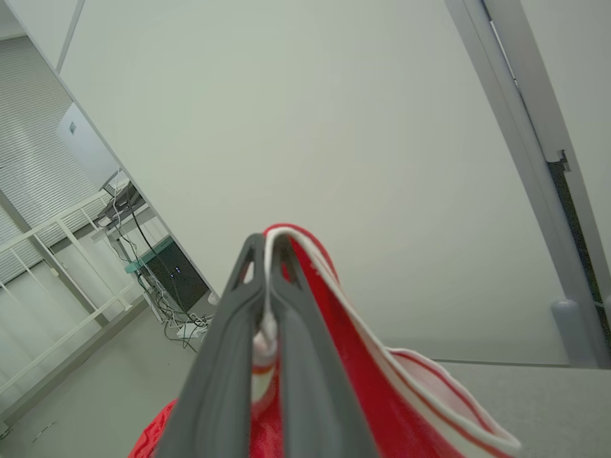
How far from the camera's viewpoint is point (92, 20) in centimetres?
70.3

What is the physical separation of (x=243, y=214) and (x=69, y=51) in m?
0.691

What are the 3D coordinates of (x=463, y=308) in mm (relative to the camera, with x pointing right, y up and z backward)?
(318, -160, -665)

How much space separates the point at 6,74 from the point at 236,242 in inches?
74.92

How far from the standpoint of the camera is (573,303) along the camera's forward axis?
0.558 m

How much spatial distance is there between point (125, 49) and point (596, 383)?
98.8cm

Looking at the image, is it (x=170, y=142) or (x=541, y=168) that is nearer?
(x=541, y=168)

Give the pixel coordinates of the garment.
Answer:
(349, 355)

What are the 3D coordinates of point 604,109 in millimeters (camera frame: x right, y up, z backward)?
(321, 128, -351)

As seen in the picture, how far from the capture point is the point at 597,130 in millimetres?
362

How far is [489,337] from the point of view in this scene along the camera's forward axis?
674mm

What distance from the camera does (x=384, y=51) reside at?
0.464 metres

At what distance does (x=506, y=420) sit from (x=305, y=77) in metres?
0.551

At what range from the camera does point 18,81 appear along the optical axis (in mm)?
1579

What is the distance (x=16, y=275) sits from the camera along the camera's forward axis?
59.26 inches

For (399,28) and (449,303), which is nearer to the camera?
(399,28)

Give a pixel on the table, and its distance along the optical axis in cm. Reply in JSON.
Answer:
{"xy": [598, 394], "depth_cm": 32.3}

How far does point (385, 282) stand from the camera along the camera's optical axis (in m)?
0.723

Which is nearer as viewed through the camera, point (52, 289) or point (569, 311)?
point (569, 311)
